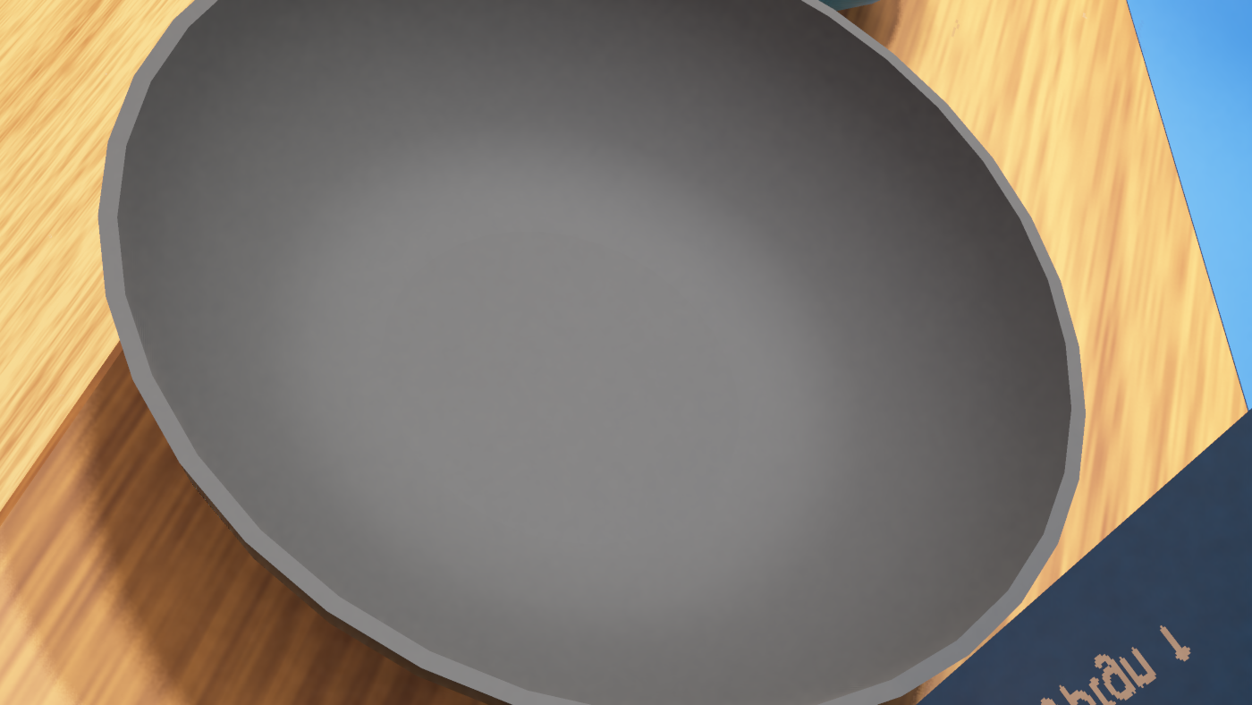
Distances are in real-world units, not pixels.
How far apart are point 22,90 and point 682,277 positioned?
3.015 feet

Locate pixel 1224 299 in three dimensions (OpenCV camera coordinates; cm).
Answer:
(14.9, -1.3, 40.9)

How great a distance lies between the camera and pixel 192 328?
0.285 metres

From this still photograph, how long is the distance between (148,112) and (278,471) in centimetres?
6.6

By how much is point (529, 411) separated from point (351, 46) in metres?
0.082

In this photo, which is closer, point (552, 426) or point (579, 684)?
point (579, 684)

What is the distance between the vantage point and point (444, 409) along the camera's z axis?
314 mm

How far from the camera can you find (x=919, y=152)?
0.348 m

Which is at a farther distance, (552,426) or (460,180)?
(460,180)

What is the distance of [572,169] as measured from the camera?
356mm

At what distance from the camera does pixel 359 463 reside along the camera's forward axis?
300 mm

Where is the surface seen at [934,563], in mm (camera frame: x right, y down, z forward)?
(57, 39, 302)

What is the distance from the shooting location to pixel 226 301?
0.298m

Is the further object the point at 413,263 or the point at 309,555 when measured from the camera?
the point at 413,263

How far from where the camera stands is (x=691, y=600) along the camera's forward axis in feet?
0.997

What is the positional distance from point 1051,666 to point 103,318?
3.036 feet

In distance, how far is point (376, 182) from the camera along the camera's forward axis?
335mm

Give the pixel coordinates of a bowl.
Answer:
(596, 340)
